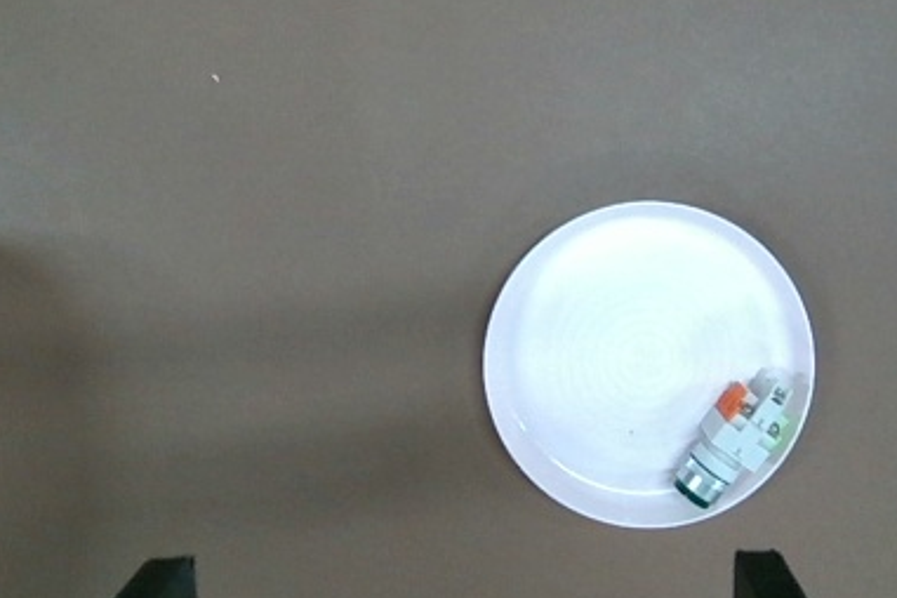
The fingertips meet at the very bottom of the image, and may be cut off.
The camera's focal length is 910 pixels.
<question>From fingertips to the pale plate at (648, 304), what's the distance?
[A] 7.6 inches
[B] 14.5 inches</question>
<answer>[B]</answer>
